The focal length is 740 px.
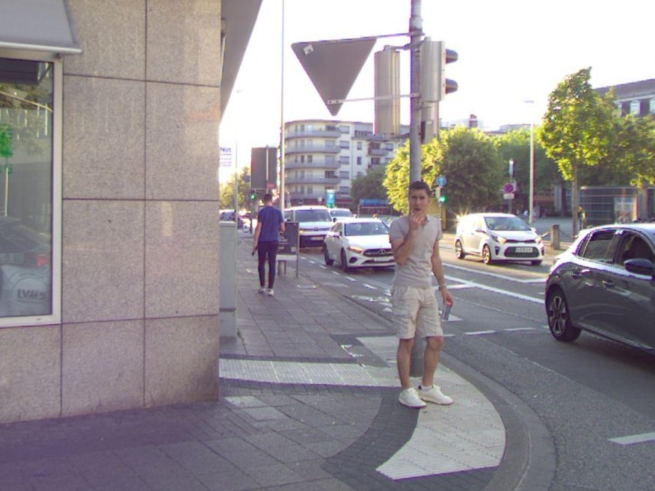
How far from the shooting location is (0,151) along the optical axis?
4825 mm

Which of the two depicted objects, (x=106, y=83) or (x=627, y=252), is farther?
(x=627, y=252)

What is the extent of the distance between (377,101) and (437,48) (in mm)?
789

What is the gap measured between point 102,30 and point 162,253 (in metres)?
1.66

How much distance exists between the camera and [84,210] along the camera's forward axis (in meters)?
5.15

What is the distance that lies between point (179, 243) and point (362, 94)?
2.64 meters

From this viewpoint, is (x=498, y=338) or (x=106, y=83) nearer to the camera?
(x=106, y=83)

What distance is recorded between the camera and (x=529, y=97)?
4090 cm

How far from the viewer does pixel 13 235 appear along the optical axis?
16.0 feet

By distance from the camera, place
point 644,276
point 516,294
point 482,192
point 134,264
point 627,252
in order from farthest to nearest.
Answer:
point 482,192
point 516,294
point 627,252
point 644,276
point 134,264

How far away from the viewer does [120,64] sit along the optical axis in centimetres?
524

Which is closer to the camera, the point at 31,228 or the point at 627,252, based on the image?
the point at 31,228

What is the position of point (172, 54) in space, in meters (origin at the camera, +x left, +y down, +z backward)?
(1.17, -1.40, -5.48)

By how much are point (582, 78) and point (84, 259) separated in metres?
30.4

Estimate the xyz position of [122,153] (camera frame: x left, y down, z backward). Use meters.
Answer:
(1.51, -0.65, -5.31)

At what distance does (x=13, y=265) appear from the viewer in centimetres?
491

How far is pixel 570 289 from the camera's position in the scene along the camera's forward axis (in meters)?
9.71

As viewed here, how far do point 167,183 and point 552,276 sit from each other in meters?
6.29

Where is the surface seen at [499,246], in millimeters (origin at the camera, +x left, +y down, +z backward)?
(-4864, -9, -22990)

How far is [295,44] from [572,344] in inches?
187

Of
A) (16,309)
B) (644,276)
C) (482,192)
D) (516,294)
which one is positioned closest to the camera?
(16,309)

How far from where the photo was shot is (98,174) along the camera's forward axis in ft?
17.0

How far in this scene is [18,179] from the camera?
16.1 feet
